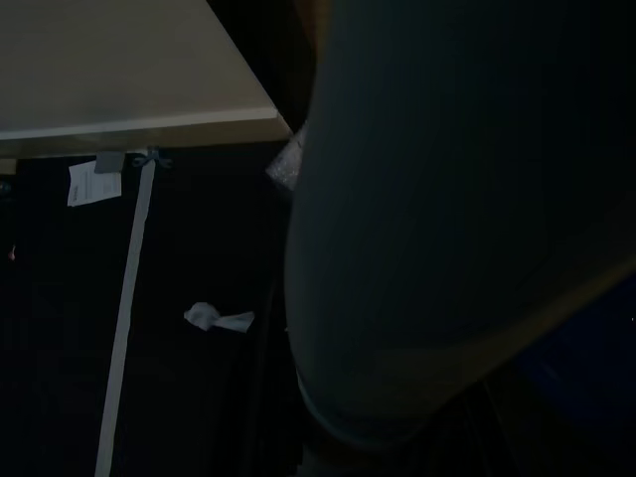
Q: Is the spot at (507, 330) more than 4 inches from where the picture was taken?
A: No
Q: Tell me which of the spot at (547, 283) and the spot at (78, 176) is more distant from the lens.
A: The spot at (78, 176)
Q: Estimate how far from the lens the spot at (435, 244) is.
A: 3.5 inches
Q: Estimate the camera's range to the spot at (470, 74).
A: 3.0 inches
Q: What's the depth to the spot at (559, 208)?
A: 3.2 inches
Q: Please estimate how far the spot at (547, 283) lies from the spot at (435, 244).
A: 1.0 inches
